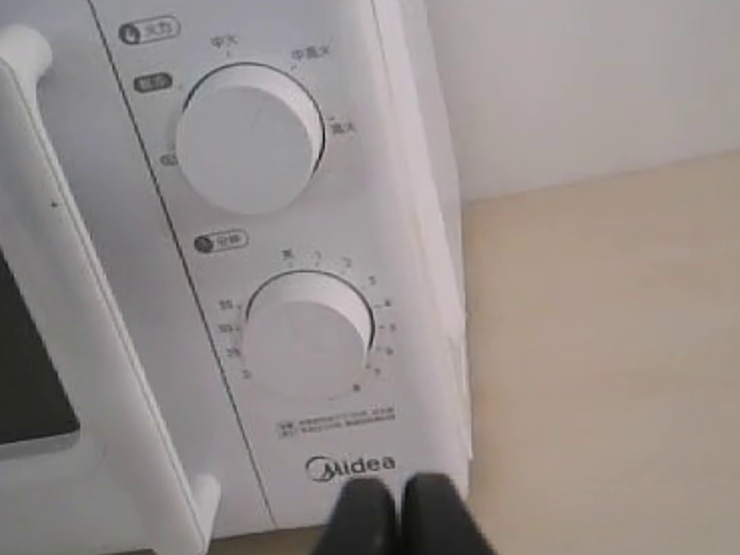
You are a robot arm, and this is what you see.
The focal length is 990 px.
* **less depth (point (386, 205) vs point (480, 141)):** point (386, 205)
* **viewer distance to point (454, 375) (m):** 0.388
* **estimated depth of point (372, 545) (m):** 0.096
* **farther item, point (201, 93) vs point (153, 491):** point (153, 491)
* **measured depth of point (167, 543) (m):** 0.365
